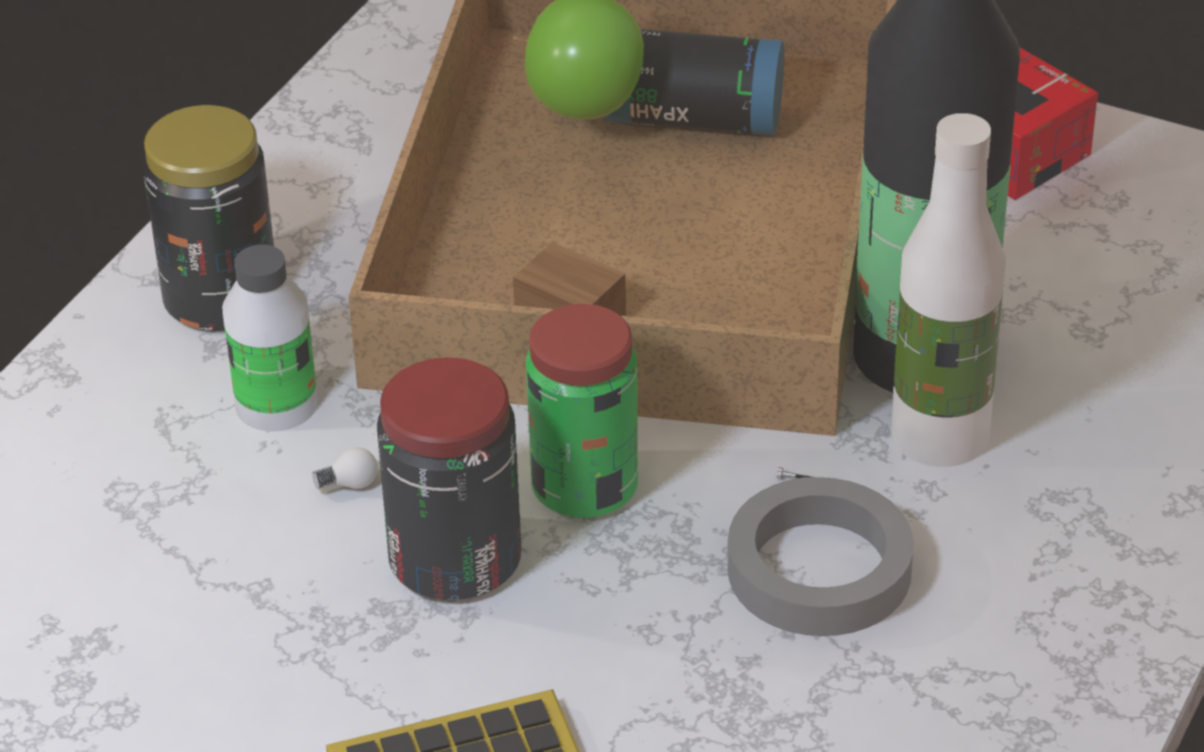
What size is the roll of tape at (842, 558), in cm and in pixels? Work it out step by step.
Actual size: about 10.6 cm
Edge pixels: (728, 550), (912, 563)
Size in the image = sqrt((912 - 728)^2 + (563 - 550)^2) = 184 px
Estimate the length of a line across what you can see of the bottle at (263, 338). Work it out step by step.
Actual size: about 5.1 cm
Edge pixels: (226, 343), (310, 332)
Size in the image = sqrt((310 - 226)^2 + (343 - 332)^2) = 85 px
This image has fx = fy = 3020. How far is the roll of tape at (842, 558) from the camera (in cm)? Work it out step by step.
Distance from the camera = focal length * actual size / size in the image = 3020 * 10.6 / 184 = 174.0 cm
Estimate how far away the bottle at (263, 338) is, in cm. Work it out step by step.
Distance from the camera = focal length * actual size / size in the image = 3020 * 5.1 / 85 = 181.2 cm
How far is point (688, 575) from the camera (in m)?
1.757
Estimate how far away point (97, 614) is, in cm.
174.2
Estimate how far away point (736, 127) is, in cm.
205.0
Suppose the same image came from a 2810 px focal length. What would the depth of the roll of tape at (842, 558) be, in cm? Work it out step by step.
Distance from the camera = focal length * actual size / size in the image = 2810 * 10.6 / 184 = 161.9 cm
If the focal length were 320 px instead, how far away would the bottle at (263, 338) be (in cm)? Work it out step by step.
Distance from the camera = focal length * actual size / size in the image = 320 * 5.1 / 85 = 19.2 cm
